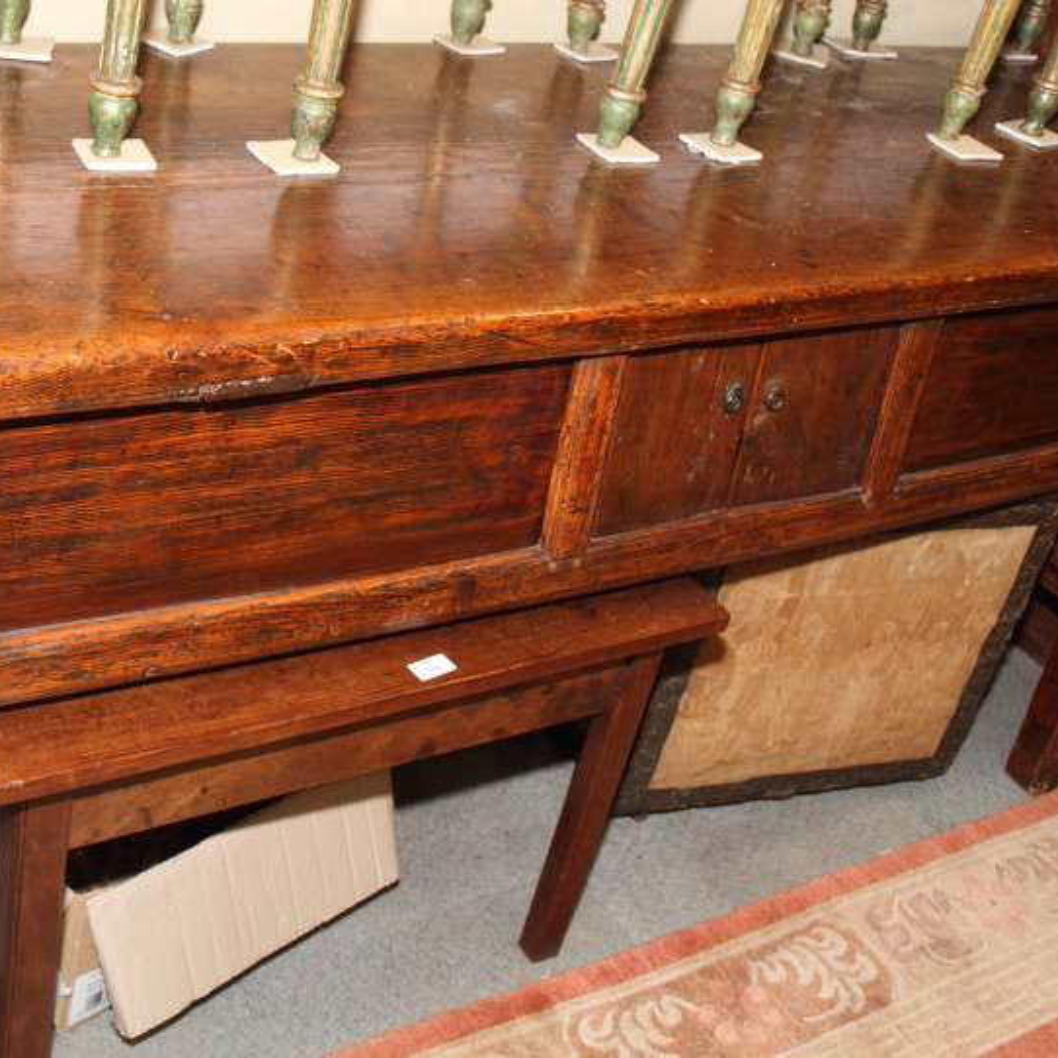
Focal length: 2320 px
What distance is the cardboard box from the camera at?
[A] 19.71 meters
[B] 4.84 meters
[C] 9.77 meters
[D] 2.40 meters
D

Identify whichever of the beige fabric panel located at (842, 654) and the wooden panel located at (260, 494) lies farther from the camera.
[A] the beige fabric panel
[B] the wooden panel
A

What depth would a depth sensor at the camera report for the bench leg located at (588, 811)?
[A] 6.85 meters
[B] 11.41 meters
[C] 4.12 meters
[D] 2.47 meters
D

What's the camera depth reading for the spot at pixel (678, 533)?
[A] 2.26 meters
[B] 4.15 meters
A

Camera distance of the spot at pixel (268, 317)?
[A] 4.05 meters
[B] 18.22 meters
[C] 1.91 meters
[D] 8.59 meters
C

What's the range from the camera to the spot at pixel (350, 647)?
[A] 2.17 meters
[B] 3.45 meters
A

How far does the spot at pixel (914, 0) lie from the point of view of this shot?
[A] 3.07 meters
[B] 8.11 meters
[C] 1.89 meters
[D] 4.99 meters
A

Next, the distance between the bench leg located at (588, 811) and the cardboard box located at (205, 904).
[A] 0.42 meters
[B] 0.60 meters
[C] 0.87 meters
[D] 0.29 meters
A

